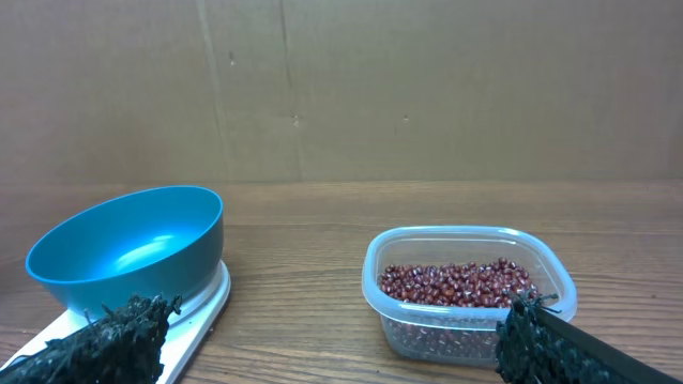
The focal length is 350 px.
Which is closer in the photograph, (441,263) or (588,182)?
(441,263)

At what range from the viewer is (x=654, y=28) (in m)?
0.482

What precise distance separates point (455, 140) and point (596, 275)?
29.2cm

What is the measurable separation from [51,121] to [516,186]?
2.926 ft

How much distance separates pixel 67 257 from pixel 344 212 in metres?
0.343

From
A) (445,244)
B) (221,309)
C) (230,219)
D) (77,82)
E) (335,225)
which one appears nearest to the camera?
(445,244)

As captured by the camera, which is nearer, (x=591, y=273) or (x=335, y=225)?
(x=591, y=273)

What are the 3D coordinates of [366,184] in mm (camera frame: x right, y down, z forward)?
(45, -14, 623)

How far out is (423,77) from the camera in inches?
21.84

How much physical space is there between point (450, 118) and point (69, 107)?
0.723 metres

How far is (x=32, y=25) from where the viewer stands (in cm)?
61.2

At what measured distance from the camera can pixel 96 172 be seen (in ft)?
2.378

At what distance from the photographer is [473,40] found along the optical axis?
20.55 inches

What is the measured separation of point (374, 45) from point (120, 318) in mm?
546

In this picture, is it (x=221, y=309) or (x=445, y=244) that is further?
(x=221, y=309)

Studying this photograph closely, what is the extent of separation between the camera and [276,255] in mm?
449

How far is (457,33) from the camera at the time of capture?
1.710 ft

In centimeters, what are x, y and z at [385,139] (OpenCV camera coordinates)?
(7.7, -9.2, 60.6)

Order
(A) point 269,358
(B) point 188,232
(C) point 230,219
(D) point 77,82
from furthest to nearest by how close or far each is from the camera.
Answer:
1. (D) point 77,82
2. (C) point 230,219
3. (B) point 188,232
4. (A) point 269,358

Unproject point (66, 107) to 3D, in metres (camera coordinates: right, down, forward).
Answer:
(-0.540, -0.167, 0.670)

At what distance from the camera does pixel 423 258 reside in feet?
1.139

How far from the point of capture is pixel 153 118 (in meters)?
0.654

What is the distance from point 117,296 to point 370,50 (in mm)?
472
